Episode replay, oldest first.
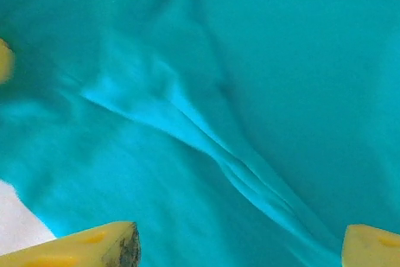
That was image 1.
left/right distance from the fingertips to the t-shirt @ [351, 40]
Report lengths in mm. 58 right
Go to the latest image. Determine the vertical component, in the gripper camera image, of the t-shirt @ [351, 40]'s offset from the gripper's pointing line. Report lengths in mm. 29 up
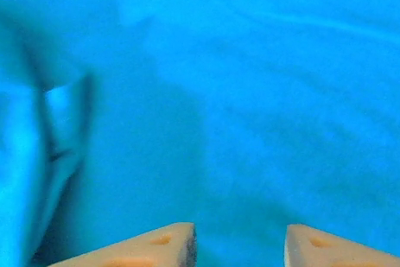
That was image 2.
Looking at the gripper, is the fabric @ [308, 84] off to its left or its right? right
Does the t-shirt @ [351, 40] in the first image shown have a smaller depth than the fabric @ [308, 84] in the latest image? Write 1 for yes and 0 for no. 0
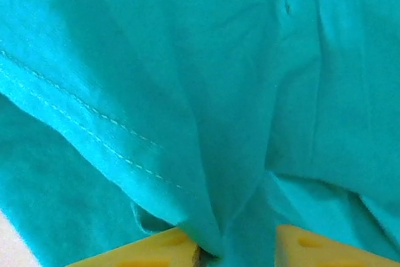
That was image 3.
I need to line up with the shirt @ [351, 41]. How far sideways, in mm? 41 right
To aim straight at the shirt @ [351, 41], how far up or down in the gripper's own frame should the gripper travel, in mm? 41 up
